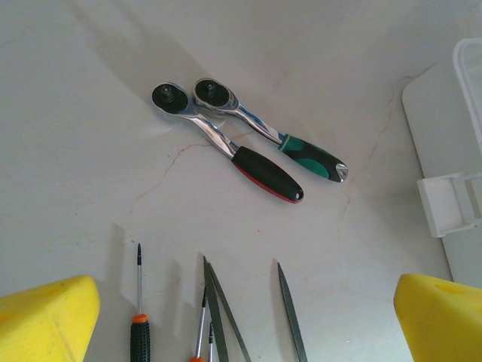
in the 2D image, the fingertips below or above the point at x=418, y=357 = above
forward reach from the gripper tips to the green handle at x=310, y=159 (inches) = 6.6
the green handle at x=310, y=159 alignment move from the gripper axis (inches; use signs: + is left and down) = (-2.2, 0.9)
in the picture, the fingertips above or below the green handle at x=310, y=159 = below
